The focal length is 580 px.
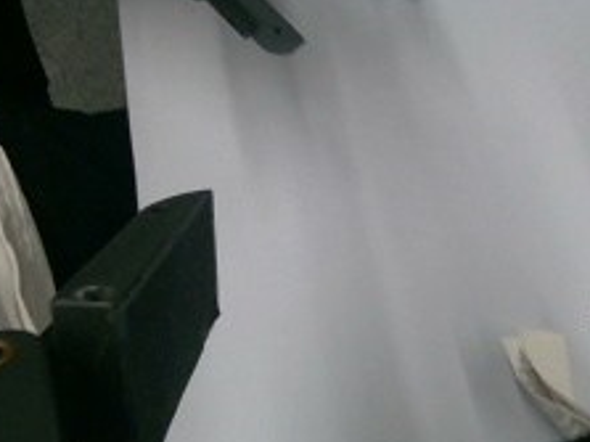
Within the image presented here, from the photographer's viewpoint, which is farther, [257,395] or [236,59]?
[236,59]

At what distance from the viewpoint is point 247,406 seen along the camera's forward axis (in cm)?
25.9

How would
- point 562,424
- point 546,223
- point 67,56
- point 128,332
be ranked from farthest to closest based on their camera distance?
point 67,56, point 546,223, point 562,424, point 128,332

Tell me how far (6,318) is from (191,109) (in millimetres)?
149

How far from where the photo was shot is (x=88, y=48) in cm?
120.7

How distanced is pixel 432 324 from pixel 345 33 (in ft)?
0.582

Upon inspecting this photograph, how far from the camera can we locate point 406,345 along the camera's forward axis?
26.2cm

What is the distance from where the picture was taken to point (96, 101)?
1.155 meters

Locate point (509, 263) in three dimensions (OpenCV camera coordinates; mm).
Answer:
(105, 21, 273)

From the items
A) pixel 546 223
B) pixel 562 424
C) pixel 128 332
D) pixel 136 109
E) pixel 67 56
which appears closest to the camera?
pixel 128 332

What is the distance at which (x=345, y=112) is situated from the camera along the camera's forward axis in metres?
0.314

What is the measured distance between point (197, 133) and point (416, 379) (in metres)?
0.169

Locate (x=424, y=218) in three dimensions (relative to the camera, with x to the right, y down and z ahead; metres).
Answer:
(0.066, -0.001, 0.286)

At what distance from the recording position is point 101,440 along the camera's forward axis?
74 mm

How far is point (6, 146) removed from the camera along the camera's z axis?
381 mm

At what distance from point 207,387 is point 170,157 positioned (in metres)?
0.120

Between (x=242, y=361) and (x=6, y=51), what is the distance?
0.370 m

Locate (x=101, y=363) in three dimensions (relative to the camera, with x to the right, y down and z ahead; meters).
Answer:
(-0.022, 0.016, 0.070)

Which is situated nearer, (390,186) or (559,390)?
(559,390)

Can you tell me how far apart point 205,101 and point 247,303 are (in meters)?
0.117

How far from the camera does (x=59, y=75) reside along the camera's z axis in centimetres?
118.5

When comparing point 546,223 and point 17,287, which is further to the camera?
point 17,287

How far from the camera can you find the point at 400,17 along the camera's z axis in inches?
13.24
